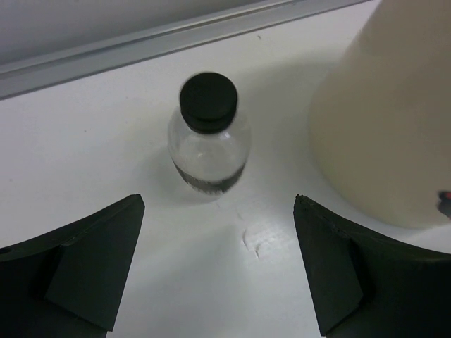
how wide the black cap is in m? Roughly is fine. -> 0.03 metres
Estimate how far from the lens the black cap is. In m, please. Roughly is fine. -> 0.14 metres
